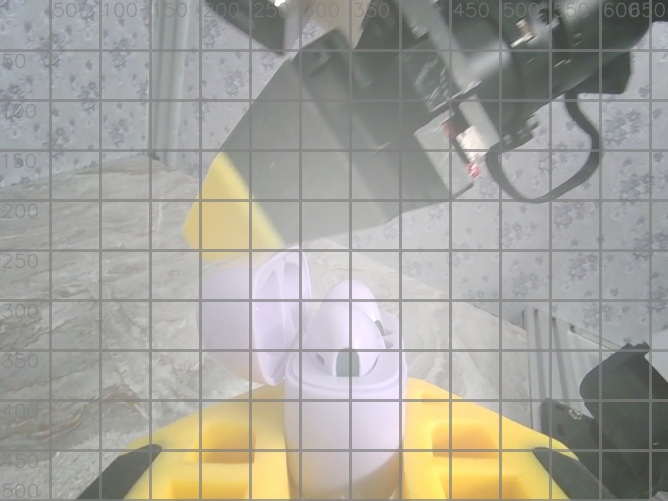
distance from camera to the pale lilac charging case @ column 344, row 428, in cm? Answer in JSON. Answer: {"value_cm": 6.1}
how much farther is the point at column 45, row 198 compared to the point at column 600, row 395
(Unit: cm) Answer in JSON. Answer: {"value_cm": 20.5}
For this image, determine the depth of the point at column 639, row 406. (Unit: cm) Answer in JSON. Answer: {"value_cm": 30.8}
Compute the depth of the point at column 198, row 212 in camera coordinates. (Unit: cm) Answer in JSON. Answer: {"value_cm": 13.7}
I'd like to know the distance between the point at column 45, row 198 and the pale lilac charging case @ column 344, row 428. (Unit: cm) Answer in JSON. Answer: {"value_cm": 62.8}
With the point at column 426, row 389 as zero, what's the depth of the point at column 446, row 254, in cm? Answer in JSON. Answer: {"value_cm": 60.4}
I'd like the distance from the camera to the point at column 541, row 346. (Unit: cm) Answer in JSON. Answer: {"value_cm": 57.8}
